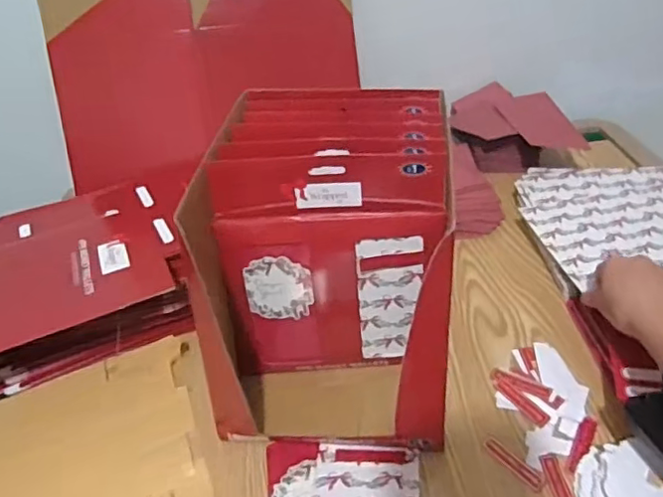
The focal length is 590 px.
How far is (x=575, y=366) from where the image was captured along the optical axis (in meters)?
0.576

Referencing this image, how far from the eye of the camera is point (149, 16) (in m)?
0.762

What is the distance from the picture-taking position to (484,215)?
2.427ft

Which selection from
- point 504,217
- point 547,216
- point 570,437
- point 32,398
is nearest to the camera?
point 570,437

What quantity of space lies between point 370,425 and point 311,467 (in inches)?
2.35

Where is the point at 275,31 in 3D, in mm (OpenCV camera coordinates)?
(-76, -308, 800)

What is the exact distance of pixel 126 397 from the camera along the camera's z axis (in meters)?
0.602

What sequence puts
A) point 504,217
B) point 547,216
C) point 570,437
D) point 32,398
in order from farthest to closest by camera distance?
point 504,217 > point 547,216 > point 32,398 > point 570,437

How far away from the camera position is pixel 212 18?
0.781 metres

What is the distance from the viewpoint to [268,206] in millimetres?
486

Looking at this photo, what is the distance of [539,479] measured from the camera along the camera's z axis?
1.621 feet

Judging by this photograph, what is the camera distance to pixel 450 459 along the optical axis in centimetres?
51.5

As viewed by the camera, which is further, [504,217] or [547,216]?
[504,217]

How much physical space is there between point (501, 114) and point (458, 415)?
19.33 inches

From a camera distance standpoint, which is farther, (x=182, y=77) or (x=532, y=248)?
(x=182, y=77)

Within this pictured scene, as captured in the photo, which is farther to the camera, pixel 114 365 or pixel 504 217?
pixel 504 217

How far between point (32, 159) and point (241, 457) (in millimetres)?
772

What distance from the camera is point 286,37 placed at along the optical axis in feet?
2.642

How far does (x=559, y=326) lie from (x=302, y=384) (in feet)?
0.890

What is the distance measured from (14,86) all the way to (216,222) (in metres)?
0.742

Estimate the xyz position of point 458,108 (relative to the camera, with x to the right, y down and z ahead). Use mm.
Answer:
(212, -232, 930)

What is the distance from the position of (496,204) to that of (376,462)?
0.374 m

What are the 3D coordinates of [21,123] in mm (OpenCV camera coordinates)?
(-530, -221, 1039)
